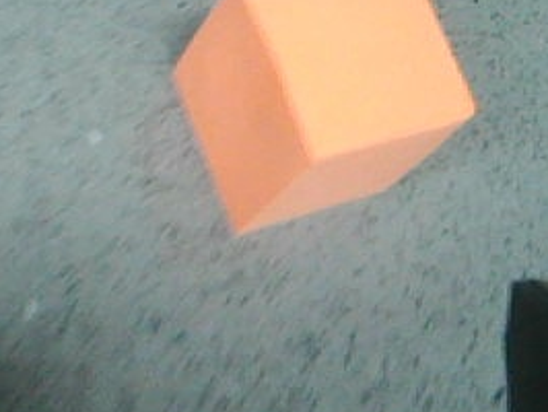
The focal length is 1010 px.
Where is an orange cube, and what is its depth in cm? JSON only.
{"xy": [318, 81], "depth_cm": 28.2}
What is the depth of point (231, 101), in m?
0.307
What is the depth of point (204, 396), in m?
0.297
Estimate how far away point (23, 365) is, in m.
0.285
